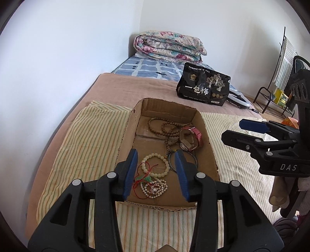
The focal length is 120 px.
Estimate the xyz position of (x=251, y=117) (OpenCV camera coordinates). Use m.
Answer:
(0.503, -0.022, 0.473)

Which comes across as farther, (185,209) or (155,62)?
(155,62)

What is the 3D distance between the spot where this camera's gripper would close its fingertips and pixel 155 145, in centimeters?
15.0

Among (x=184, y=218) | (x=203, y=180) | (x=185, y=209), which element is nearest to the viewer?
(x=203, y=180)

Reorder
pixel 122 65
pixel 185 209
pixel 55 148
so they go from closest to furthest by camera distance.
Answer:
pixel 185 209
pixel 55 148
pixel 122 65

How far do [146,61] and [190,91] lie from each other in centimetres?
65.8

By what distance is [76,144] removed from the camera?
239mm

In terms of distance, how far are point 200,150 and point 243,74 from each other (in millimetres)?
2079

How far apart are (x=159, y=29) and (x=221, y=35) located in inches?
35.22

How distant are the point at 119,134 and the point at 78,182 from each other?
229mm

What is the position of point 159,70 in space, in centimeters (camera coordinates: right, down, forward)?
(3.3, -36.7, 79.0)

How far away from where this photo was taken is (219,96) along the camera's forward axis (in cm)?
47.2

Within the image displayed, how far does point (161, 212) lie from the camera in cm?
17.1

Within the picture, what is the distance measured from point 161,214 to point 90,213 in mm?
131

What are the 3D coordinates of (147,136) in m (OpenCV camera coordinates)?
(-0.020, 0.035, 0.295)

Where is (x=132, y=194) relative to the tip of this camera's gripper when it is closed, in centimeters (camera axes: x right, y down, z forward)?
(-4.1, 9.6, 5.4)

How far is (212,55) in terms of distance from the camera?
55.39 inches

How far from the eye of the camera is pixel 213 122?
39.0 centimetres

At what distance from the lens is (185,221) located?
0.16m

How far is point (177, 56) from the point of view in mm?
1052

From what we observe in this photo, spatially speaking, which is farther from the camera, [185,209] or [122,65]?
[122,65]

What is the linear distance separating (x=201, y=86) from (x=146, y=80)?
10.61 inches

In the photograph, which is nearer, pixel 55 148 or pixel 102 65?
pixel 55 148

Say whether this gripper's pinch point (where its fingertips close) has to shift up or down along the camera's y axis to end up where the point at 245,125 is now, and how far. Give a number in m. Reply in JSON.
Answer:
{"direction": "up", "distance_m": 0.030}

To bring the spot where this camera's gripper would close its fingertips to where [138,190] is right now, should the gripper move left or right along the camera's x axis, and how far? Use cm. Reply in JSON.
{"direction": "left", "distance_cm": 3.1}

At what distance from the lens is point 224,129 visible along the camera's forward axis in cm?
37.4

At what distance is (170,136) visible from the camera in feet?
0.99
